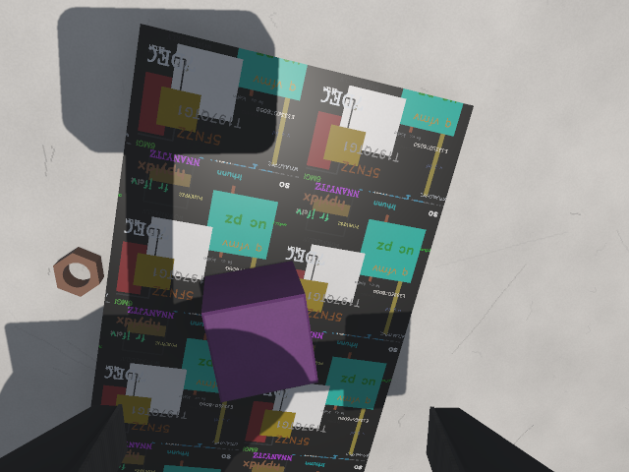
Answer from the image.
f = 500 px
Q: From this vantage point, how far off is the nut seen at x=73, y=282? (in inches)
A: 7.7 inches
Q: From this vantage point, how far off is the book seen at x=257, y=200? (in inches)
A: 7.6 inches
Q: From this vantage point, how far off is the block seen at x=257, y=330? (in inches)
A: 6.7 inches
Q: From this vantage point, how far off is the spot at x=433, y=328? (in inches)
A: 9.4 inches
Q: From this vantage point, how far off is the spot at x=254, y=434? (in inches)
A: 8.8 inches
